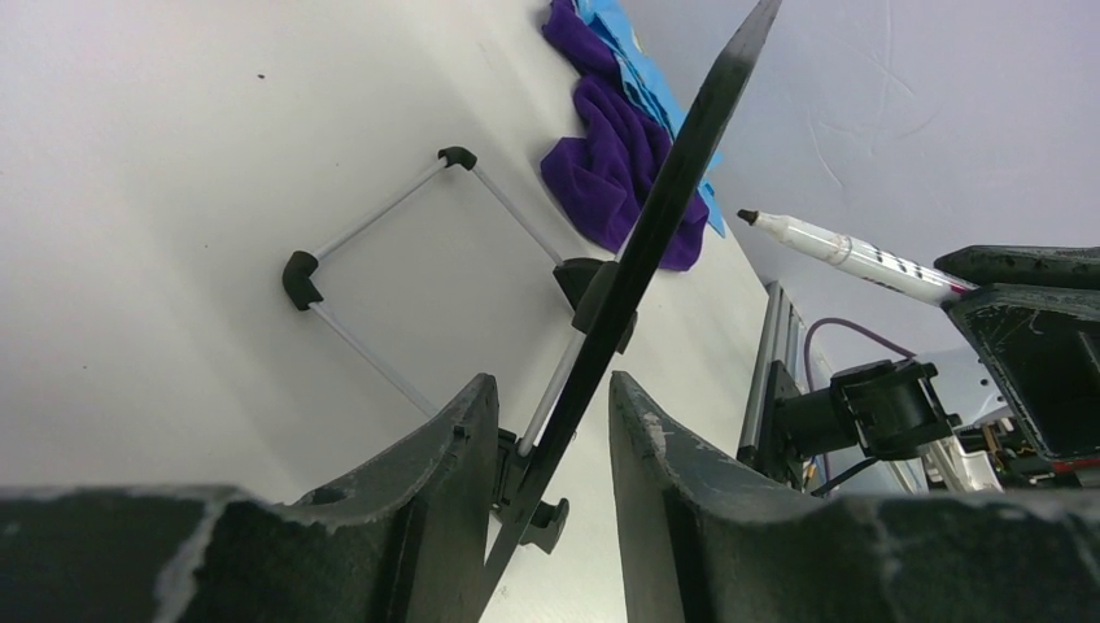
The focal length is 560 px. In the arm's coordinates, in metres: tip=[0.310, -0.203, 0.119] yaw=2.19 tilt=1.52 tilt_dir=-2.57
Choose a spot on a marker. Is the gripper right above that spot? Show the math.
Marker: at (926, 284)
Spot straight below the gripper: (343, 484)
Error right in the picture ~ 0.075 m
Error up in the picture ~ 0.029 m
Picture right, in the arm's axes = (cos(yaw), sin(yaw)) = (cos(2.19), sin(2.19)) = (-0.580, 0.814)
Picture up, in the arm's axes = (-sin(yaw), cos(yaw)) = (-0.814, -0.580)
Move = error right * picture right + error up * picture up = 0.075 * (-0.580, 0.814) + 0.029 * (-0.814, -0.580) = (-0.067, 0.044) m
Goal = tip + move = (0.310, -0.203) + (-0.067, 0.044) = (0.243, -0.159) m
Length of the move = sqrt((-0.067)**2 + 0.044**2) = 0.080 m
Lined up (within 0.02 m)? 0.080 >= 0.02, so no
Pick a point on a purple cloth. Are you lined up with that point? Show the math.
Purple cloth: at (601, 168)
Spot straight below the gripper: (343, 484)
Error right in the picture ~ 0.144 m
Error up in the picture ~ 0.285 m
Picture right, in the arm's axes = (cos(yaw), sin(yaw)) = (cos(2.19), sin(2.19)) = (-0.580, 0.814)
Picture up, in the arm's axes = (-sin(yaw), cos(yaw)) = (-0.814, -0.580)
Move = error right * picture right + error up * picture up = 0.144 * (-0.580, 0.814) + 0.285 * (-0.814, -0.580) = (-0.316, -0.048) m
Goal = tip + move = (0.310, -0.203) + (-0.316, -0.048) = (-0.006, -0.251) m
Length of the move = sqrt((-0.316)**2 + (-0.048)**2) = 0.320 m
Lined up (within 0.02 m)? 0.320 >= 0.02, so no
